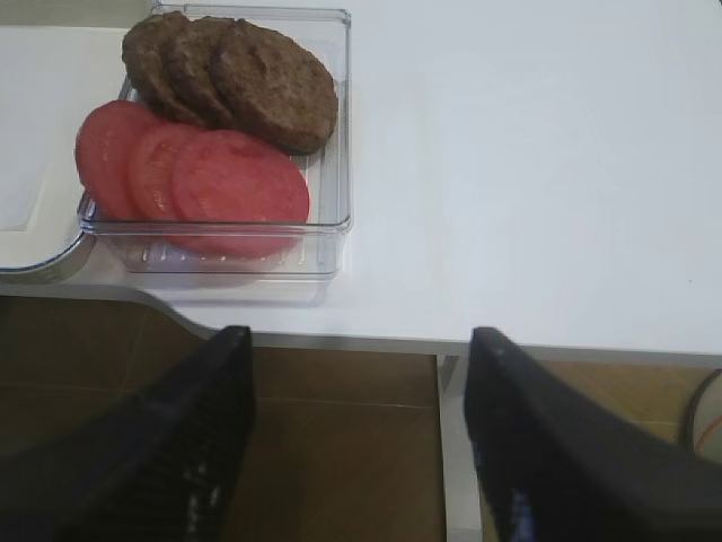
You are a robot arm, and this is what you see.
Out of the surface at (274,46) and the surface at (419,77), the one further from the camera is the surface at (419,77).
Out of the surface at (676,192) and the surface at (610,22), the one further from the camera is the surface at (610,22).
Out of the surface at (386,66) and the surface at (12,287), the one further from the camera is the surface at (386,66).
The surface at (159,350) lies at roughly 114.4 centimetres from the camera.
